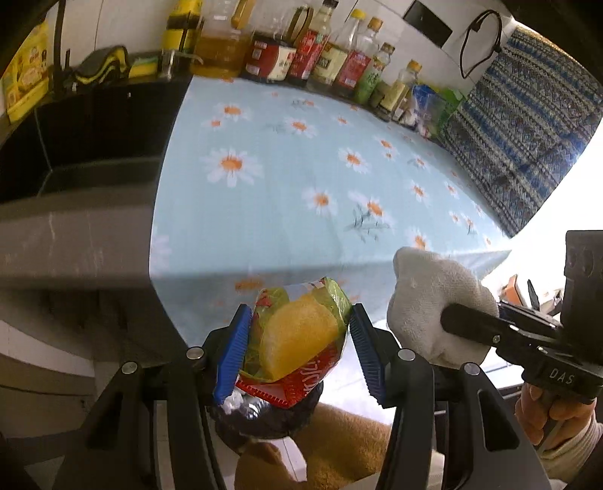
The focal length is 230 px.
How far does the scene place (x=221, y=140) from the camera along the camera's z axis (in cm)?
24.3

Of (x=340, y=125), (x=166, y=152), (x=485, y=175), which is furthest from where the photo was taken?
(x=485, y=175)

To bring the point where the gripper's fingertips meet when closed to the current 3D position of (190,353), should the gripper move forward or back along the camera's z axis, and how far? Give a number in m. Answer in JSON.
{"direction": "back", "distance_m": 0.057}

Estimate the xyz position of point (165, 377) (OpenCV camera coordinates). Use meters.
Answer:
(-0.050, 0.045, 0.065)

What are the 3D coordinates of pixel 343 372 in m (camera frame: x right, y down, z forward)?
(0.205, 0.597, 1.037)

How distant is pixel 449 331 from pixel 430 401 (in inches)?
3.18

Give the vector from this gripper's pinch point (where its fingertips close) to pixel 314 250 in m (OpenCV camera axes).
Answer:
(0.011, -0.036, 0.076)

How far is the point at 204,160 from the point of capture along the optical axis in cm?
21.5

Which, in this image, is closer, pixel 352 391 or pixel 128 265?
pixel 128 265

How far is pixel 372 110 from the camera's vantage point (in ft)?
1.804

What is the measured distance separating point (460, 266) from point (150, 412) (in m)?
0.175

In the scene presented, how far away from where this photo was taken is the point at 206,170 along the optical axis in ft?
0.685

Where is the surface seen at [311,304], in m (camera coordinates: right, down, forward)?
(0.004, 0.025, 0.110)

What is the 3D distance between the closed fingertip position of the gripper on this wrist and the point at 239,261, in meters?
0.070

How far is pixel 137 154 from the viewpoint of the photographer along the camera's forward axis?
393 mm

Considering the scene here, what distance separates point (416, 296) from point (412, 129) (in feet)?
2.320

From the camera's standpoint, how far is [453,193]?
453 mm

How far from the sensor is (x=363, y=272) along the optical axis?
24.5cm

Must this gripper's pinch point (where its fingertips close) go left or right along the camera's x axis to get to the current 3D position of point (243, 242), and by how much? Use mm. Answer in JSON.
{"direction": "left", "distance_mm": 47}

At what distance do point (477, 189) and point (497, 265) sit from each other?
0.271 m

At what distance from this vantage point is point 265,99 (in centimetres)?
34.7

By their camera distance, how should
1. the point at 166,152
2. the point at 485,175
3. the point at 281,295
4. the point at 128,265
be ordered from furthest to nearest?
the point at 485,175 → the point at 166,152 → the point at 128,265 → the point at 281,295

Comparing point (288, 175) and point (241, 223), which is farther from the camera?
point (288, 175)

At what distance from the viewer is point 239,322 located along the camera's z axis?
100 mm

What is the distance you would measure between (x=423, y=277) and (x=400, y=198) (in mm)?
222

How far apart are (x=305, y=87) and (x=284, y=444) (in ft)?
4.103
